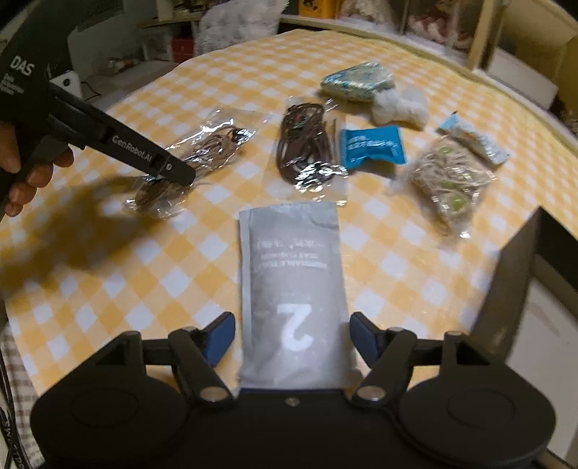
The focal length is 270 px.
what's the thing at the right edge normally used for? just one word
storage
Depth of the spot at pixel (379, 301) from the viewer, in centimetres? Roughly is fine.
19
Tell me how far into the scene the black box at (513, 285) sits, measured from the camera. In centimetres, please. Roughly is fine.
14
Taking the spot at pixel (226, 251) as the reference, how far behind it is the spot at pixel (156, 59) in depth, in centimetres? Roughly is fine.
92
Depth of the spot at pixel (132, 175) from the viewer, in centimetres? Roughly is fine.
24
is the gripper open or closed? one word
open
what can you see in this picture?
a silvery packet with a 2 on it, several other wrapped packets, a checkered tablecloth, a dark bin, a black gripper, and part of a hand by a black device.
